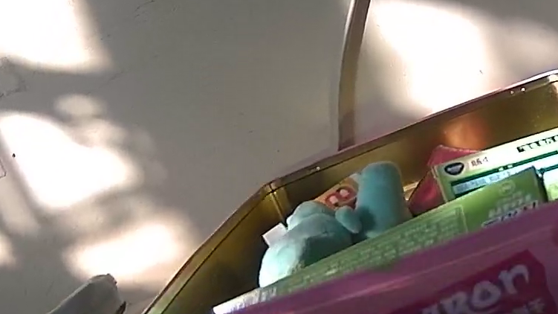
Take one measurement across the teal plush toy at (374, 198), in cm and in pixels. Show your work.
Physical size: about 4.3 cm
Opposite edges: (337, 210), (403, 190)
Size in pixels = sqrt((403 - 337)^2 + (210 - 190)^2) = 69 px
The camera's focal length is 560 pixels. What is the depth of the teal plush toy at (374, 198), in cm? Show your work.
Distance = focal length * physical size / size in pixels = 560 * 4.3 / 69 = 34.9 cm
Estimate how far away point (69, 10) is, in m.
0.495
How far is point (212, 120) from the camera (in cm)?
54.3
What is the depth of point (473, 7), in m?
0.513
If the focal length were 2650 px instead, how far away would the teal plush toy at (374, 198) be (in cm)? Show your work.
Distance = focal length * physical size / size in pixels = 2650 * 4.3 / 69 = 165.1 cm
